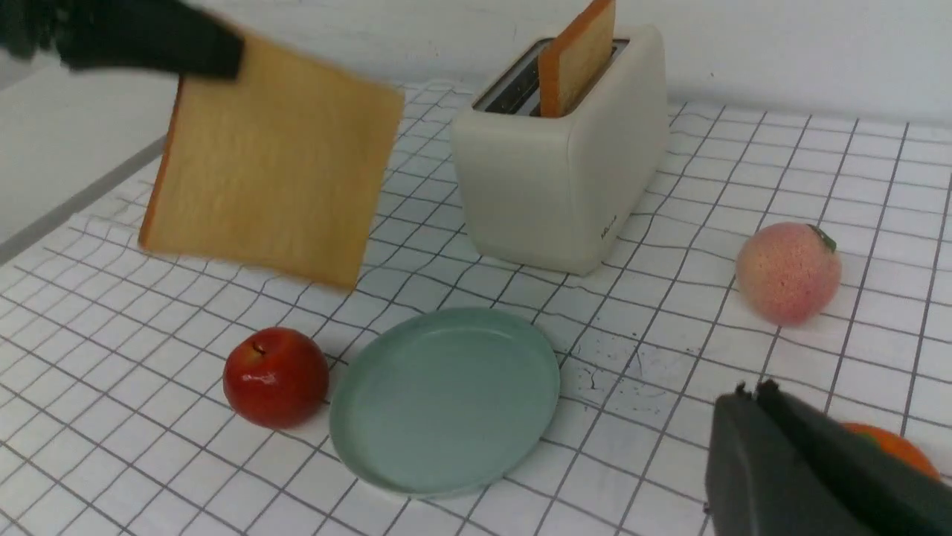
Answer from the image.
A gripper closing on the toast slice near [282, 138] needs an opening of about 0.114 meters.
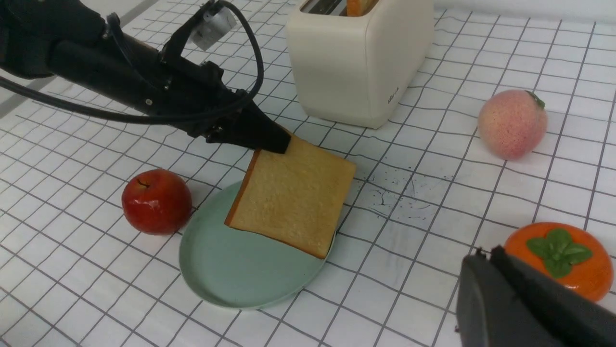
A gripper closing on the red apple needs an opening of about 0.080 meters.
